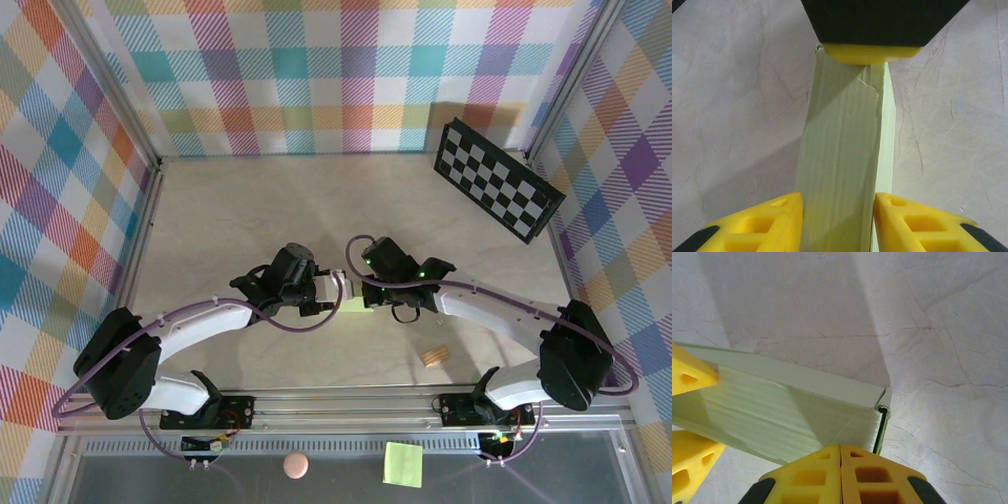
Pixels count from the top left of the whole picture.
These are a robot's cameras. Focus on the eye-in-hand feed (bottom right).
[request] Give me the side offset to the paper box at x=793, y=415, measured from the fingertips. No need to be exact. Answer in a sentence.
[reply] Lining my fingers up with the paper box at x=793, y=415 takes a sideways move of 1 inch left.
